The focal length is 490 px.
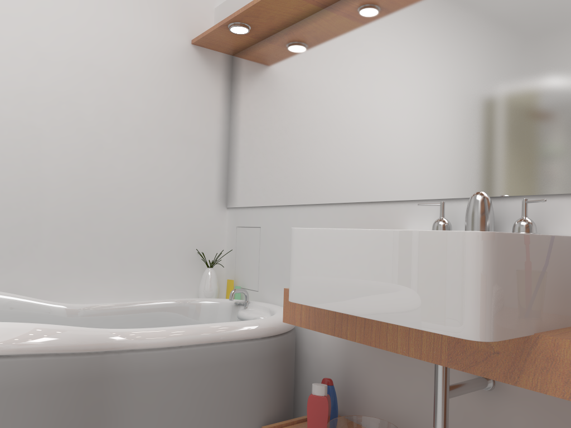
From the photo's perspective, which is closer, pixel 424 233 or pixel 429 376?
pixel 424 233

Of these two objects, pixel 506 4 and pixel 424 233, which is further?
pixel 506 4

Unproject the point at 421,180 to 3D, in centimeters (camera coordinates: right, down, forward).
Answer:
(48, -12, 175)

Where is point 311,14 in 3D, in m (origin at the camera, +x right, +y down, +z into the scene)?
(0.12, -0.93, 2.29)

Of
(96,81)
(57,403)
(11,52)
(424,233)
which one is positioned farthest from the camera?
(96,81)

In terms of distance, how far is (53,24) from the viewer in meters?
2.29

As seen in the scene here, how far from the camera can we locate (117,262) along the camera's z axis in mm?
2456

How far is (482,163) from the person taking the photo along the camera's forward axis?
157 centimetres

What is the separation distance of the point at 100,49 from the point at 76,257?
39.9 inches

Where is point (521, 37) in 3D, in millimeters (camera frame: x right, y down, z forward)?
(711, -533, 1488)

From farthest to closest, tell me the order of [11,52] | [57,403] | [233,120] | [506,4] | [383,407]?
[233,120], [11,52], [383,407], [506,4], [57,403]

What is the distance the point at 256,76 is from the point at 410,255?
1.81 meters

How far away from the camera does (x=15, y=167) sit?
7.18 feet

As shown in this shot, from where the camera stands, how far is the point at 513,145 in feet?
4.89

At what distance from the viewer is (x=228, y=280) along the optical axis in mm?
2721

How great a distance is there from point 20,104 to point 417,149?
1728 mm

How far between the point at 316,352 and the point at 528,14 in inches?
59.3

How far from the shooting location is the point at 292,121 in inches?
93.6

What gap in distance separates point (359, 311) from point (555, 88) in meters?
0.85

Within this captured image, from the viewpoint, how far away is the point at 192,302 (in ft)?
7.97

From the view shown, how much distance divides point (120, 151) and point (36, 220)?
511 mm

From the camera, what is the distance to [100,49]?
7.93 feet

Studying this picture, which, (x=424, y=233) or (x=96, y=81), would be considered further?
(x=96, y=81)
